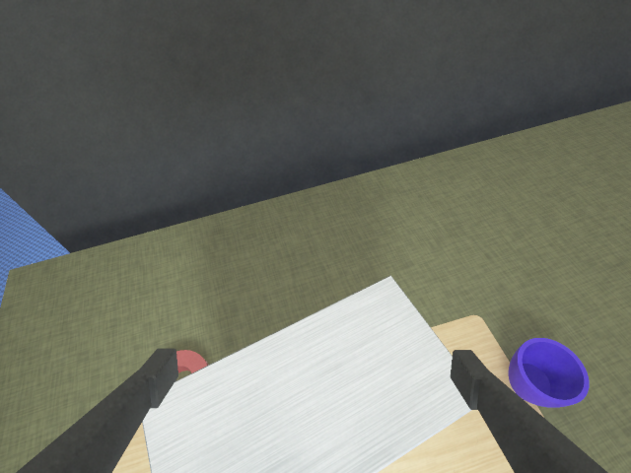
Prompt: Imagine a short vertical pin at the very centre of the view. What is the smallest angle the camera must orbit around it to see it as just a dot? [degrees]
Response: 37°

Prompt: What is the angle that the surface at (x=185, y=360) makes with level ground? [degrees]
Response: 0°

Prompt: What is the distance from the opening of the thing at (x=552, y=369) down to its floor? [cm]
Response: 4.5cm

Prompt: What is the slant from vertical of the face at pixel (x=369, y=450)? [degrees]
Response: 90°

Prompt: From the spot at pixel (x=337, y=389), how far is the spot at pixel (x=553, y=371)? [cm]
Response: 32.9cm

